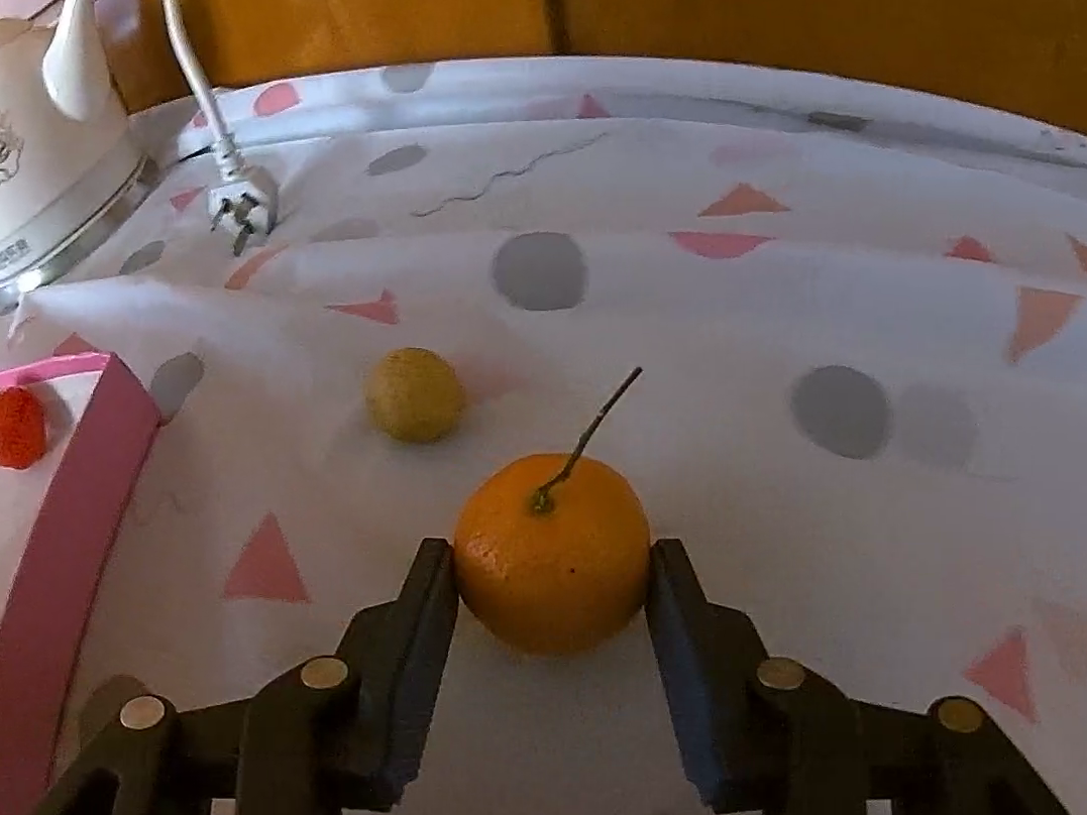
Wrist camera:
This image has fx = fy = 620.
**Turning the photo upside down by flipping it top to bottom, on which side would the cloth seen at column 867, row 312 appear, left or right? Return JSON.**
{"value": "right"}

**If the tray seen at column 49, row 544 is the target, which direction of camera turn would worsen the aim, left or right? Return JSON.**
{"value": "right"}

**Which half of the picture would contain the part of the cloth seen at column 867, row 312, right or left, after a flip that keeps the top and bottom edges where they are? Return JSON.**
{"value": "left"}

